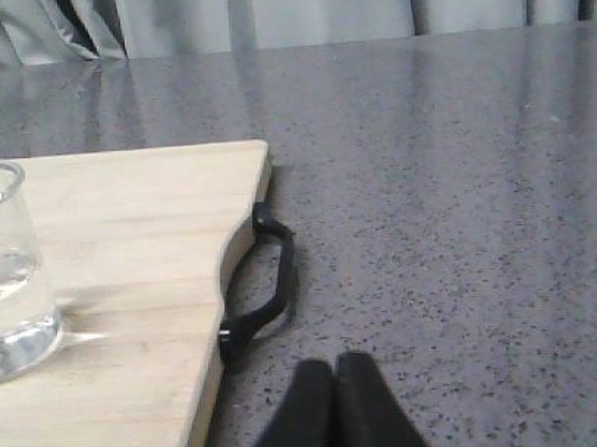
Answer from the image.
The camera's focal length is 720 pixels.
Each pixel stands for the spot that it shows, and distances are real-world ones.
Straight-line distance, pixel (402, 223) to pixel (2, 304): 18.5cm.
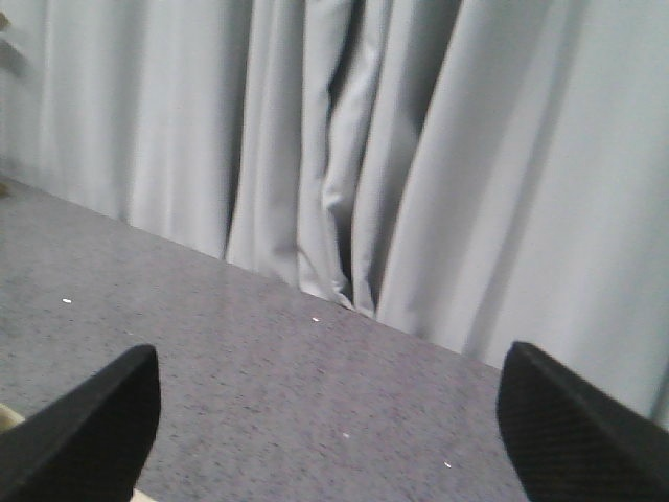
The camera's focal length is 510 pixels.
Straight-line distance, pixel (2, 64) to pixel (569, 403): 94.6cm.
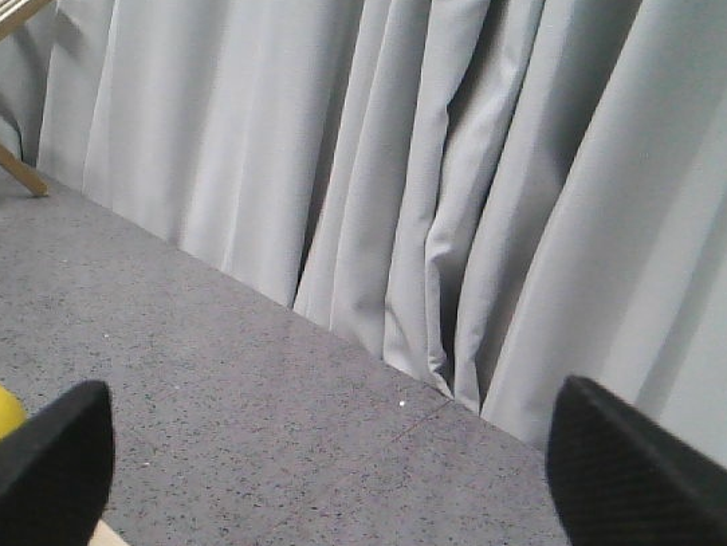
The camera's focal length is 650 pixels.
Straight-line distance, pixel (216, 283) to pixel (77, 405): 64.3cm.
